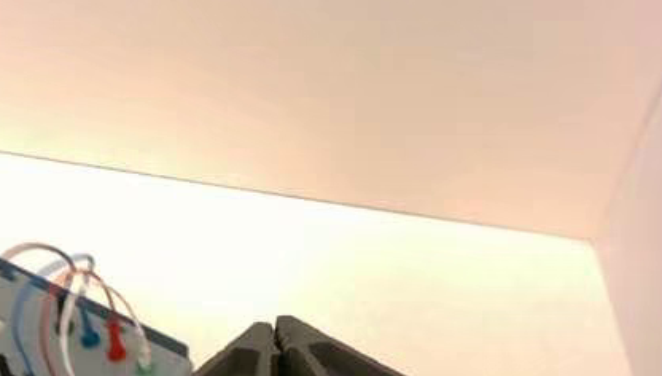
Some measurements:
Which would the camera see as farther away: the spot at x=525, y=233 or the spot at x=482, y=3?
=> the spot at x=525, y=233
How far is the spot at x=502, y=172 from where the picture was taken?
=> 70.5 cm
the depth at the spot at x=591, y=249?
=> 73.5 cm
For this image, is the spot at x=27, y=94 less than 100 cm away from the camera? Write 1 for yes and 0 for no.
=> 1
